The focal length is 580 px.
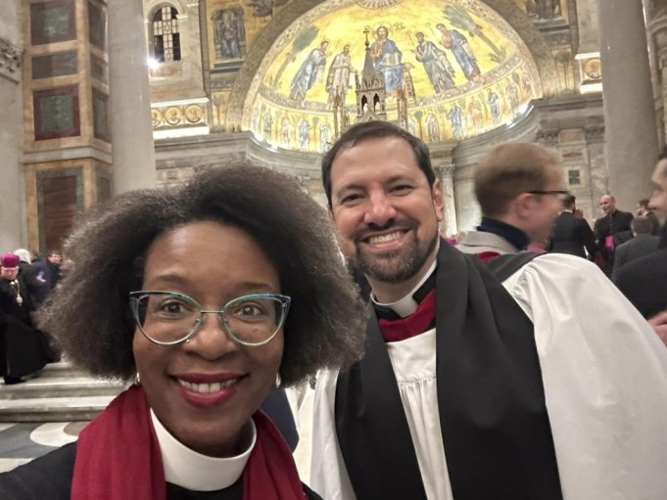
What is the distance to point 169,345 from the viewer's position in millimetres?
1089

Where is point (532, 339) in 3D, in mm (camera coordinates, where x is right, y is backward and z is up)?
(533, -1541, -239)

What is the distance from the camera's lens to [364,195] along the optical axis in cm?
168

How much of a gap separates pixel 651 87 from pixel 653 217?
4.71 metres

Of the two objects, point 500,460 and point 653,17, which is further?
point 653,17

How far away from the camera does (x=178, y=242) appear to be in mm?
1147

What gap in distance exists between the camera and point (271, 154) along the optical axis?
69.1 feet

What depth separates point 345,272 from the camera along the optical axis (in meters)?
1.42

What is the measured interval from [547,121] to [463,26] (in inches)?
203

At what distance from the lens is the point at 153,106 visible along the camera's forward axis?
19.2 metres

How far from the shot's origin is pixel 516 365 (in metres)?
1.50

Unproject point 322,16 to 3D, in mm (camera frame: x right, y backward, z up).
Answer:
(-369, -19846, 8059)

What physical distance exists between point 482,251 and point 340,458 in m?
0.98

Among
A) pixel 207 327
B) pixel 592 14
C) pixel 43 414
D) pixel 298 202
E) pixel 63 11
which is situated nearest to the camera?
pixel 207 327

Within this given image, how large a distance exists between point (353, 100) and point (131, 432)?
22.9 metres

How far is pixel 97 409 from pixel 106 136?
280 inches

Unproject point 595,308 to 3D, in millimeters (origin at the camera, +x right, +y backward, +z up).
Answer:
(666, -1463, -150)

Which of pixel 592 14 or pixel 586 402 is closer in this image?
pixel 586 402

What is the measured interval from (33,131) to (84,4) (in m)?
2.66

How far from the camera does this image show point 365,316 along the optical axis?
1474 mm

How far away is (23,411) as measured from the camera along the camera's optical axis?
6.22 m

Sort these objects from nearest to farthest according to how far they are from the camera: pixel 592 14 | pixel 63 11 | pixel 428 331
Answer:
pixel 428 331 → pixel 63 11 → pixel 592 14

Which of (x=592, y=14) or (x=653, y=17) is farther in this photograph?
(x=592, y=14)
